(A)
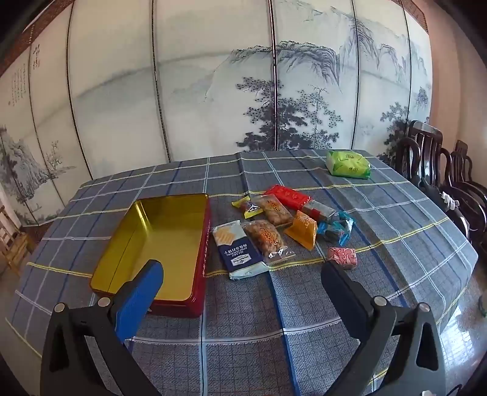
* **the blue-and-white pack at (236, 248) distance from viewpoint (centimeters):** 30.1
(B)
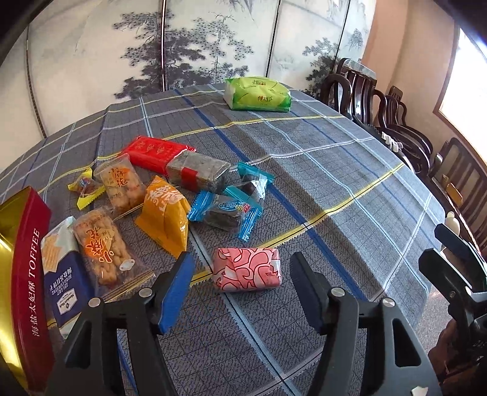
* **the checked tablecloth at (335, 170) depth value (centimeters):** 26.1
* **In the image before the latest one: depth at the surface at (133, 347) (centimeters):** 16.9
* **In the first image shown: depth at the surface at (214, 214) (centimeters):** 40.1
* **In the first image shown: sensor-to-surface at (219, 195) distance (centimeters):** 45.9
